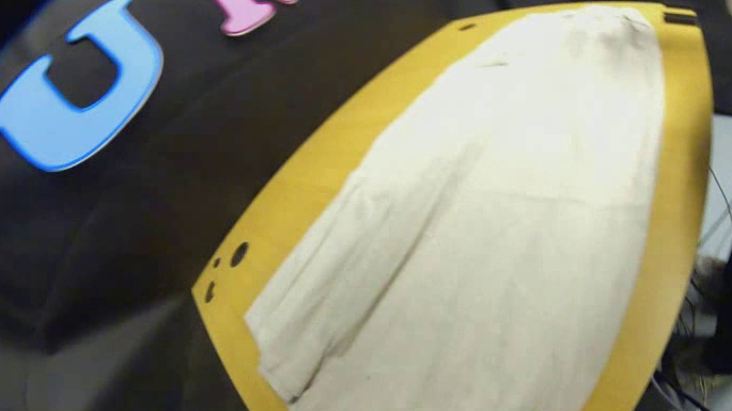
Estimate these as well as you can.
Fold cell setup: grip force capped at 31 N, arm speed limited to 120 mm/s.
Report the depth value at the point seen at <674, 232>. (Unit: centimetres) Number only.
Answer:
16.7
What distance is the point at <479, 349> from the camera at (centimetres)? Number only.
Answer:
20.9
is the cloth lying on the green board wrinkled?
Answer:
Yes, but the board is yellow.
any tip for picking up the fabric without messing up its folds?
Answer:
Grip the folded layers together near an edge and lift slowly so they don't slide apart.
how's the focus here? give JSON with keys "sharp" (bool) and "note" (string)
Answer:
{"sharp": false, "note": "soft and slightly blurry overall"}
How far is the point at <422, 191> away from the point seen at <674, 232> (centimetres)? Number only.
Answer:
25.6
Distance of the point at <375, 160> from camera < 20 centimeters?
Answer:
No.
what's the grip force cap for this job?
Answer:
The grip force is capped at 31 N.
